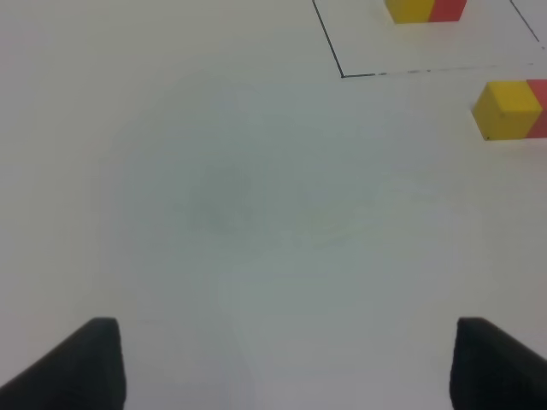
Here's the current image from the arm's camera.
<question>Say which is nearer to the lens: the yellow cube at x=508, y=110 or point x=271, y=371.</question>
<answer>point x=271, y=371</answer>
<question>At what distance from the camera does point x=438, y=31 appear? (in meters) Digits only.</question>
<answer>0.565</answer>
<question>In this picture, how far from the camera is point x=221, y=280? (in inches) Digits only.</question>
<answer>14.4</answer>
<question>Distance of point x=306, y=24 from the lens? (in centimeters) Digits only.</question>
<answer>56.0</answer>
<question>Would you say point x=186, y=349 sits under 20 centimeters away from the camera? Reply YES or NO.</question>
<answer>NO.</answer>
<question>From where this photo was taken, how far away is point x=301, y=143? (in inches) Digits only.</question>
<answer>17.9</answer>
